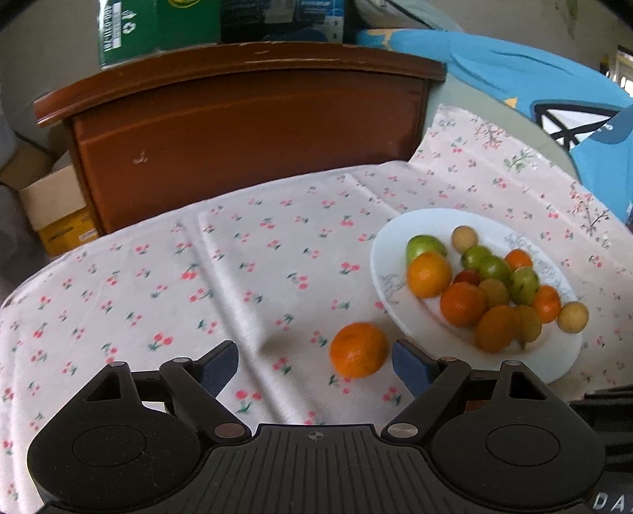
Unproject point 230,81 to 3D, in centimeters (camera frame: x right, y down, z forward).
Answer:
(-8.3, -18.2, 22.9)

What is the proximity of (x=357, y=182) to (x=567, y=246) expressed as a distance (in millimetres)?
269

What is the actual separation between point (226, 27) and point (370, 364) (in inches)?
22.10

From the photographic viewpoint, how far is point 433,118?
0.37 metres

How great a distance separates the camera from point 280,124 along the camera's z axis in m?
0.29

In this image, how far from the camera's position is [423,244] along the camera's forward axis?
21.4 centimetres

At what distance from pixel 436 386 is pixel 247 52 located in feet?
0.94

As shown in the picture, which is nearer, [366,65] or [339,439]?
[339,439]

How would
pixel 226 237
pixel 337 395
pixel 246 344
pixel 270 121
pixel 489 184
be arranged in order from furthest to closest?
1. pixel 489 184
2. pixel 270 121
3. pixel 226 237
4. pixel 246 344
5. pixel 337 395

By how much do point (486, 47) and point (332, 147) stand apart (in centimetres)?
25.7

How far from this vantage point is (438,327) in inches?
7.18

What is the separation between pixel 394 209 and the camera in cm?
30.7

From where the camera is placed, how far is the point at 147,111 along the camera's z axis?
209mm

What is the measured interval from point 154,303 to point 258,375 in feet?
0.33

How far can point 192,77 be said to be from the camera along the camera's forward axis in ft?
0.66

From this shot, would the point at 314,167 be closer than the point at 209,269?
No

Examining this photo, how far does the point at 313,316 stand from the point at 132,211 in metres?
0.22

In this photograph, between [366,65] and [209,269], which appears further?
[366,65]

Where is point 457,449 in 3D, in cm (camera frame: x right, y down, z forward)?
(3.0, 3.8, 5.0)

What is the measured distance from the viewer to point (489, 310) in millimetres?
166

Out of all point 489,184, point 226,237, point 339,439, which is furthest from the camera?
point 489,184

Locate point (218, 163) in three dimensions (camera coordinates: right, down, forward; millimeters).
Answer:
(-104, -115, 284)

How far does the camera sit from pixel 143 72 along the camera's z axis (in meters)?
0.17
